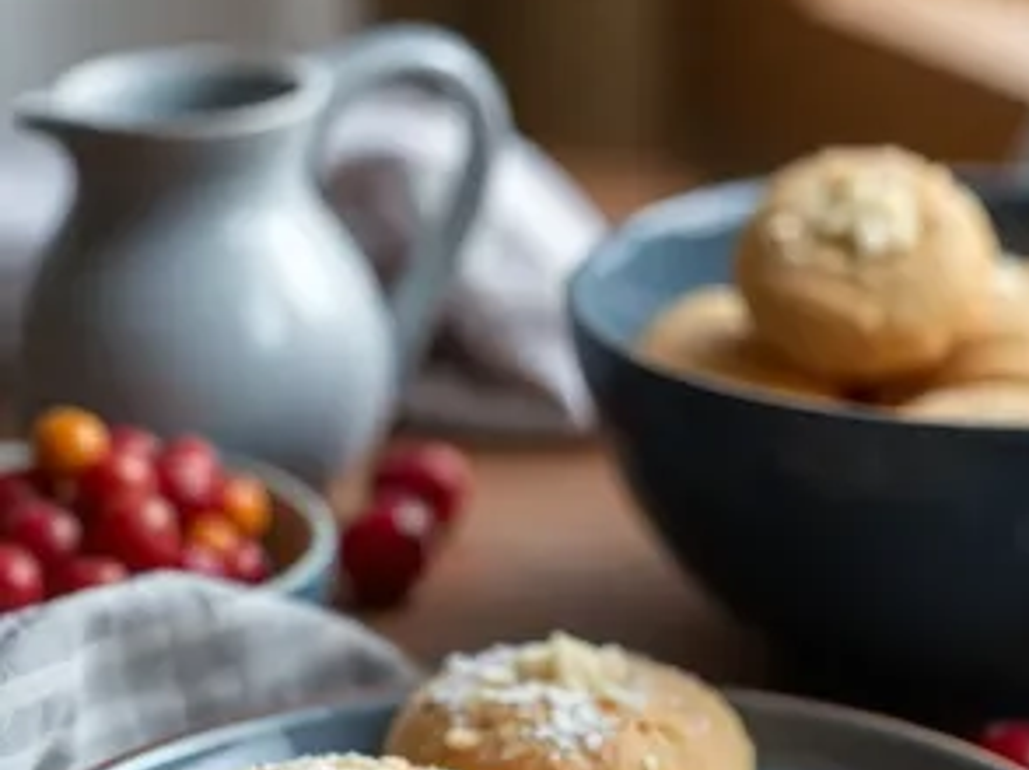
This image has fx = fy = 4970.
Looking at the pitcher handle near <470, 183>, how wide is it?
[1] 4.4 centimetres [2] 16.1 centimetres [3] 30.8 centimetres [4] 8.4 centimetres
1
How long is the pitcher handle near <470, 183> in actual size?
[1] 5.1 centimetres [2] 8.1 centimetres
2
